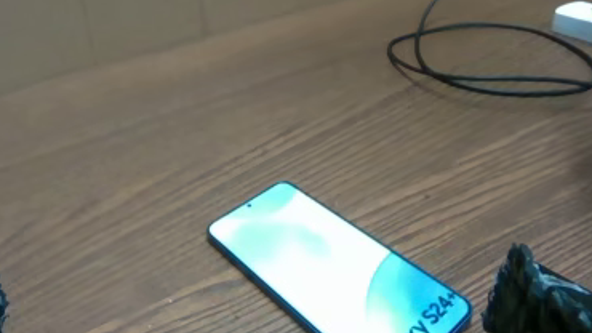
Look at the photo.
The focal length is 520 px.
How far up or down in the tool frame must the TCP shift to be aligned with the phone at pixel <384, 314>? Down 15.5 cm.
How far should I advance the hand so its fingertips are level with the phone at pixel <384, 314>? 12.9 cm.
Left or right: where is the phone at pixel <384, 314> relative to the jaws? Right.
